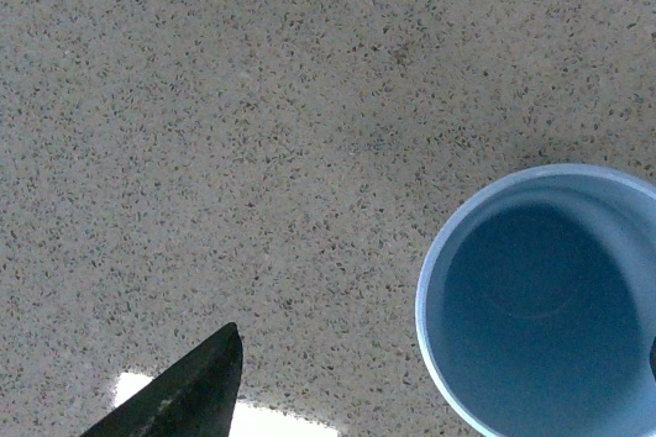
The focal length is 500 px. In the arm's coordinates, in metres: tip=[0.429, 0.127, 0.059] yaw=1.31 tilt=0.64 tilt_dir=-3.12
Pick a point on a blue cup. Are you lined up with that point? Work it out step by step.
Blue cup: at (552, 279)
Going straight down, the gripper lands at: (452, 325)
Error right in the image ≈ 0.039 m
Error up in the image ≈ 0.014 m
Image right, in the arm's axes = (cos(yaw), sin(yaw)) = (cos(1.31), sin(1.31)) = (0.258, 0.966)
Image up, in the arm's axes = (-sin(yaw), cos(yaw)) = (-0.966, 0.258)
Move = error right × image right + error up × image up = 0.039 × (0.258, 0.966) + 0.014 × (-0.966, 0.258) = (-0.003, 0.041) m
Goal = tip + move = (0.429, 0.127) + (-0.003, 0.041) = (0.426, 0.168) m
Distance to move = √((-0.003)² + 0.041²) = 0.041 m
Lined up (within 0.02 m)? 0.041 ≥ 0.02, so no
